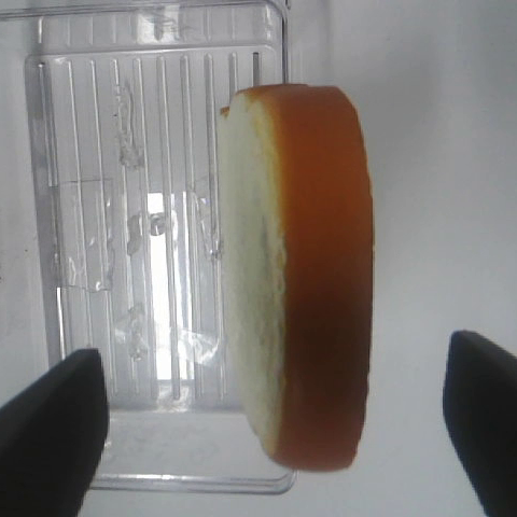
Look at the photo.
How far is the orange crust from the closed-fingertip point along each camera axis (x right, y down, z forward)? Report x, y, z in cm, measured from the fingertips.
[1.2, -4.0, -1.0]
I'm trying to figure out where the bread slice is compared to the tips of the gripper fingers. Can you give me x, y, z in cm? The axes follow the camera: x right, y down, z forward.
[0.6, -4.3, -0.8]
